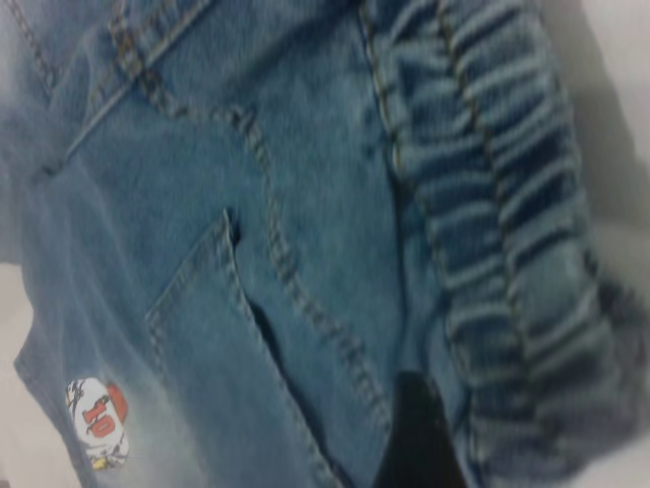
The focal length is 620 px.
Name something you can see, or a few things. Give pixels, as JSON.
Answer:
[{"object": "waistband", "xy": [518, 255]}]

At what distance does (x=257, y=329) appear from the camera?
9.10 inches

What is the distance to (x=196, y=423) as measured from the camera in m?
0.301

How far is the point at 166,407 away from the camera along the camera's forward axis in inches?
12.68

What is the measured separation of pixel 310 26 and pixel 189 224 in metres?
0.108

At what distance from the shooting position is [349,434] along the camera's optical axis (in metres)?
0.207

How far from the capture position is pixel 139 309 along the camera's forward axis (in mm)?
311

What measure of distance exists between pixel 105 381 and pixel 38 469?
380 millimetres

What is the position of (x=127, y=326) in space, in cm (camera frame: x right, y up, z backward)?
(-10.1, -4.1, -32.4)

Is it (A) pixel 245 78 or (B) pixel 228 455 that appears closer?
(A) pixel 245 78

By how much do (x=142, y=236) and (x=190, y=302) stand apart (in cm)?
4.0

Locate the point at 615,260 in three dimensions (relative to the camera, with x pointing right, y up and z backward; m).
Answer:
(0.065, -0.003, -0.137)

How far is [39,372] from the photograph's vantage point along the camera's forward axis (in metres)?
0.452

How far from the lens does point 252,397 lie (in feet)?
0.823

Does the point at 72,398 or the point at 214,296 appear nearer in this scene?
the point at 214,296

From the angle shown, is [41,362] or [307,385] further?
[41,362]

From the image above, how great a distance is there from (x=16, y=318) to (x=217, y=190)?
41.7 centimetres

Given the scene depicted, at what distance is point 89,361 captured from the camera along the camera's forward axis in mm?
371
